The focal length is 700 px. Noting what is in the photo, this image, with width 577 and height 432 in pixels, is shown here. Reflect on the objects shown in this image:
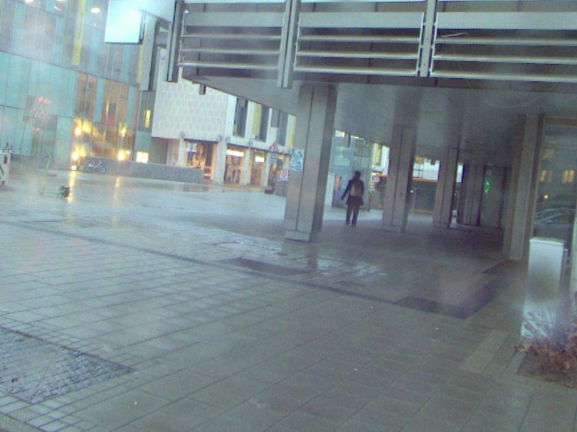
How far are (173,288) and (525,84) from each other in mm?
7581

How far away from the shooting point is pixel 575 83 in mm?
11013

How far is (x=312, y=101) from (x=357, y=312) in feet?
23.4

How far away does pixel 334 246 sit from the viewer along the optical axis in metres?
14.2

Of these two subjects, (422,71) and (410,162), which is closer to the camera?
(422,71)

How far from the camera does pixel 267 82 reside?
47.9 feet

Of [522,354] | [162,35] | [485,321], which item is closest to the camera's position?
[522,354]

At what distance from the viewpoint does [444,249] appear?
1639cm

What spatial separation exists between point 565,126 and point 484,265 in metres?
3.66

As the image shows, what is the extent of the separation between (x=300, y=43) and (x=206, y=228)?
4274mm

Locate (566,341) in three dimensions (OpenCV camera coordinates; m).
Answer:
(2.52, 1.09, 6.76)

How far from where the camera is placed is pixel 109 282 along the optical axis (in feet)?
24.6

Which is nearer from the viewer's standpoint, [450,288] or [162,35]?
[450,288]

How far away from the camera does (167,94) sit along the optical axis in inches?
3060

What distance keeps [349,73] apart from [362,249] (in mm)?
3686

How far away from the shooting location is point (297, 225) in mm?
14330

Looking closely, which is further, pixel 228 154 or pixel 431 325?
pixel 228 154

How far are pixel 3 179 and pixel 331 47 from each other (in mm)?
11238

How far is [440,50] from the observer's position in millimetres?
12845

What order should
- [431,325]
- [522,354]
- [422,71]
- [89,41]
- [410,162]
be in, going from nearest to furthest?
[522,354]
[431,325]
[422,71]
[410,162]
[89,41]

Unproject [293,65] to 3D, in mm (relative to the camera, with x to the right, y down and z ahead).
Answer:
(80, -2637, 12726)

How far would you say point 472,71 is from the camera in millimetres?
12639

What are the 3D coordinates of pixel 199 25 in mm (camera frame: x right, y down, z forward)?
(-1747, -3598, 13516)
